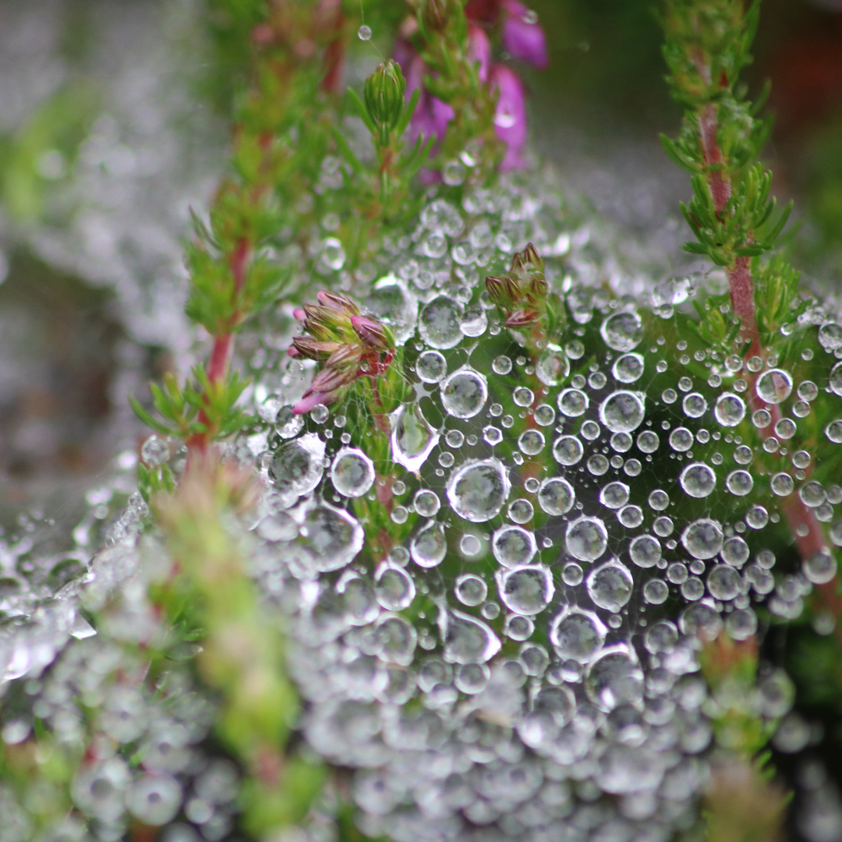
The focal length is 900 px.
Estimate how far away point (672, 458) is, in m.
0.09
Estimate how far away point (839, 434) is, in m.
0.08
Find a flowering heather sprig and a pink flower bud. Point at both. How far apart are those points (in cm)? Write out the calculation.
Flowering heather sprig: pixel (339, 348), depth ≈ 7.4 cm
Pink flower bud: pixel (510, 115), depth ≈ 9.4 cm
Gap in the image plane ≈ 3.2 cm
Depth gap = 9.4 − 7.4 = 2.0 cm
Distance = √(gap in the image plane² + depth gap²) = √(3.2² + 2.0²) = 3.8 cm
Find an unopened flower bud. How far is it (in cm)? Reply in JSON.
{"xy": [520, 289], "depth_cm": 7.9}
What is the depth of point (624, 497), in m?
0.08
